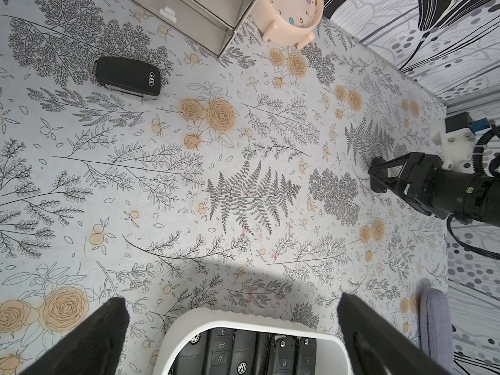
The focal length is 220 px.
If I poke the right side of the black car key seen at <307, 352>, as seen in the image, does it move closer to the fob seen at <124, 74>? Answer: yes
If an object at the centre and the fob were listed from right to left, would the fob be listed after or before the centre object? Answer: after
